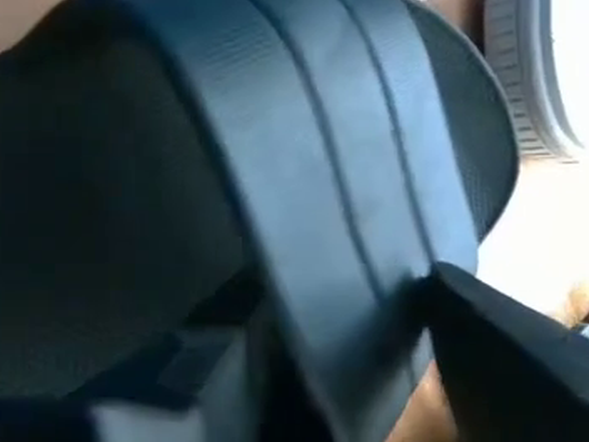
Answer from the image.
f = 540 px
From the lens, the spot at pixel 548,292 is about 212 millimeters away.
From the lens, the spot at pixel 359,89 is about 89 millimeters away.
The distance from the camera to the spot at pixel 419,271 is 99 millimeters.
